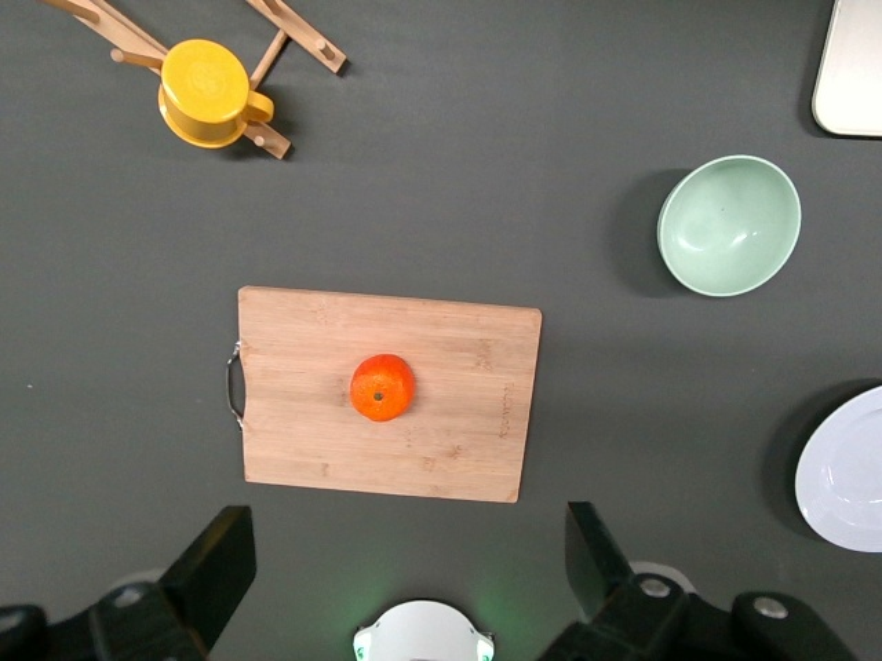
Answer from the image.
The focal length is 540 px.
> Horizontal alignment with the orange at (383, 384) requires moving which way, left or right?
left
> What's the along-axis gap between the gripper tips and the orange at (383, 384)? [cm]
38.1
